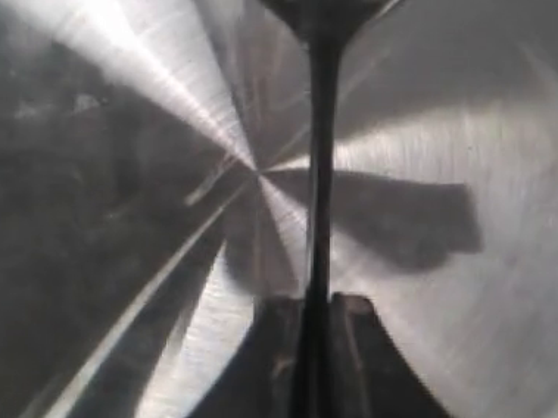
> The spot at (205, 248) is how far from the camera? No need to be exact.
17 cm
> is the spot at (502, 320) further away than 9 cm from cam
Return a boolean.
true
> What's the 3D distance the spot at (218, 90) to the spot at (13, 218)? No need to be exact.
5 cm
